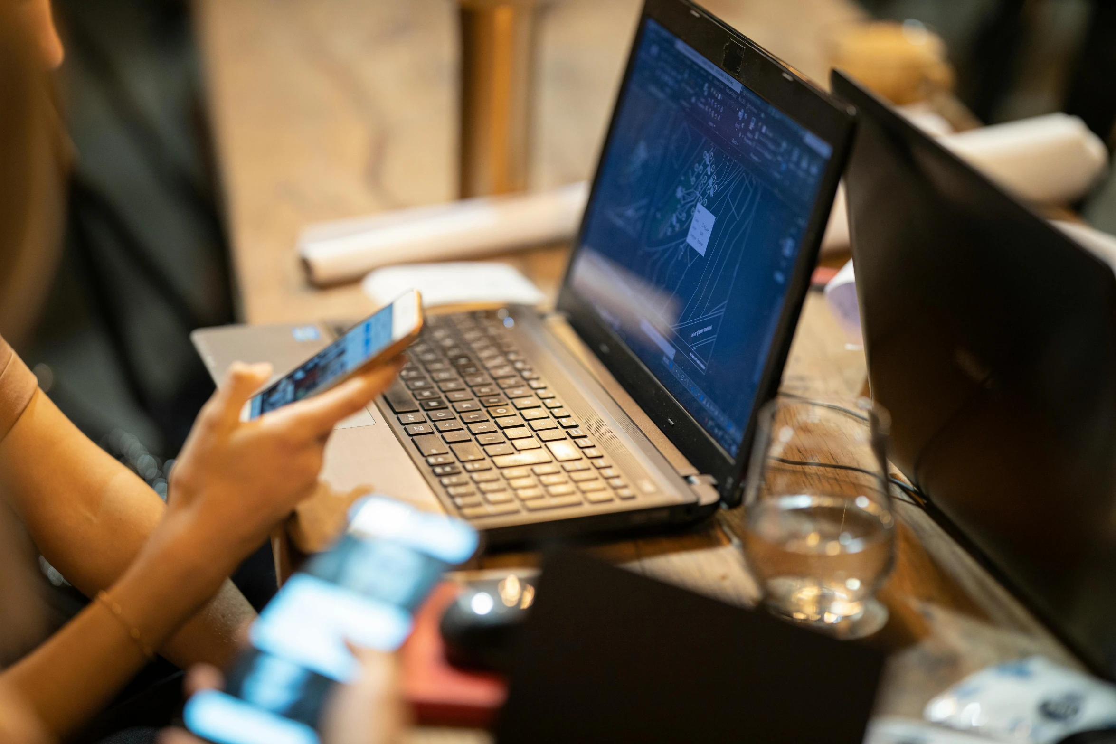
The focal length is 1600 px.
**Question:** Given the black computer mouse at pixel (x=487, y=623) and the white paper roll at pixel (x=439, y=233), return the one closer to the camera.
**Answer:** The black computer mouse.

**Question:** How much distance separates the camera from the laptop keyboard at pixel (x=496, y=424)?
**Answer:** 98.6 cm.

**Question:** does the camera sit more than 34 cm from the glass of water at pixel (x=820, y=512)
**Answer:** Yes.

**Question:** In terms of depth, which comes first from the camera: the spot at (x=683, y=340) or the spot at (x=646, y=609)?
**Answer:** The spot at (x=646, y=609).

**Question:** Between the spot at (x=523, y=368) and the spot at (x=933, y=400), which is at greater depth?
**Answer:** The spot at (x=523, y=368).

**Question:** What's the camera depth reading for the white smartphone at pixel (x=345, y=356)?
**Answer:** 91.9 cm.

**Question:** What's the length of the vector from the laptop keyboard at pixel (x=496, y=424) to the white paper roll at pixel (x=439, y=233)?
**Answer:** 32.9 cm.

